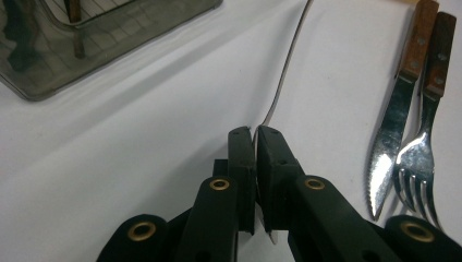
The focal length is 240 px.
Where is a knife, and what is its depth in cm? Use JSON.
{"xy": [389, 137], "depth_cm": 14.4}
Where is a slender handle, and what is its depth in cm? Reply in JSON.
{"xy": [425, 12], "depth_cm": 19.3}
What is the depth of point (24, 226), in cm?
10.4
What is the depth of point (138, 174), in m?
0.120
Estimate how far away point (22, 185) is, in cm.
11.1
